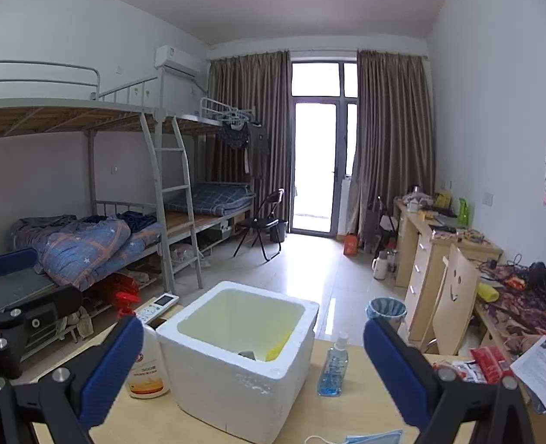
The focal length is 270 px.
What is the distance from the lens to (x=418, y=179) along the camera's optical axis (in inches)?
123.91

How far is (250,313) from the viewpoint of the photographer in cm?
41.8

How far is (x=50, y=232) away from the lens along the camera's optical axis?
138.4 centimetres

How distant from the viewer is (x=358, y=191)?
11.400 ft

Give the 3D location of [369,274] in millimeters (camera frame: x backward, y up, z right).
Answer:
(-2672, -543, 1034)

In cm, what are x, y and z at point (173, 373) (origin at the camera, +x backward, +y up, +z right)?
(-29.9, -20.4, -13.2)

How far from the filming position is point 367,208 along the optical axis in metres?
3.366

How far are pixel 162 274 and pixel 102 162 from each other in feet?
4.526

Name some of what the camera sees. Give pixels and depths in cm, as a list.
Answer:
- white foam box [237,356]: 26.7 cm

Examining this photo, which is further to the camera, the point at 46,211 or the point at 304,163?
the point at 304,163

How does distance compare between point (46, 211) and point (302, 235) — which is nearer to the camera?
point (46, 211)

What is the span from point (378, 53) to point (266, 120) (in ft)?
6.380

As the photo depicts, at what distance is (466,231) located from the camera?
5.103 ft

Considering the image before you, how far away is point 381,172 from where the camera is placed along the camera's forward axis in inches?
128.72

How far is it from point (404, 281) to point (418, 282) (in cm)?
82.2

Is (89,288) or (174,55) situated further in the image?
(174,55)

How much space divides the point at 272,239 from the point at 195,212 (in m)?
1.074

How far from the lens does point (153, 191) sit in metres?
3.116
